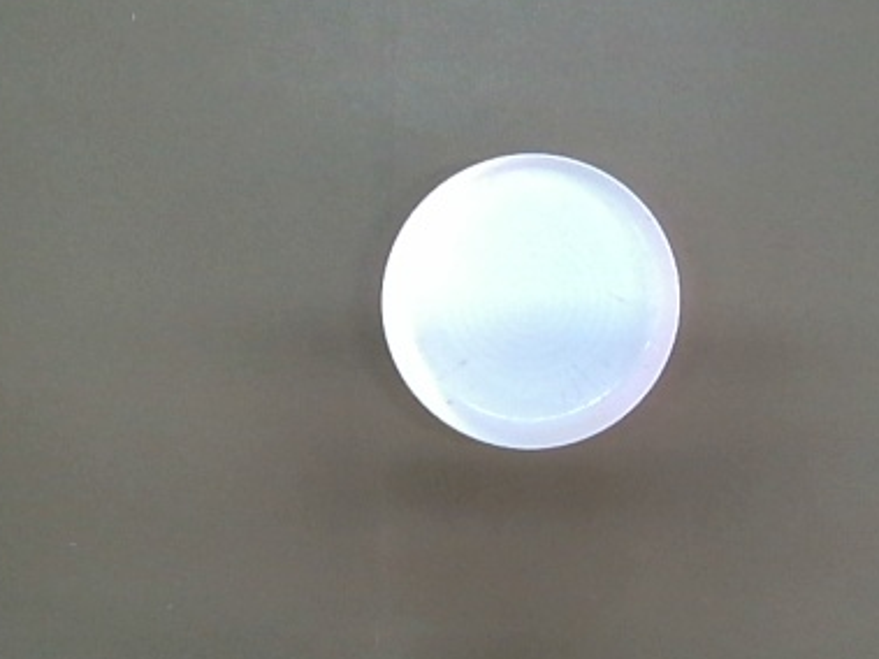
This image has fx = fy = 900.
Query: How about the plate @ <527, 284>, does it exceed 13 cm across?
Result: yes
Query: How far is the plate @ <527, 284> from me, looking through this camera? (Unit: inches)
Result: 22
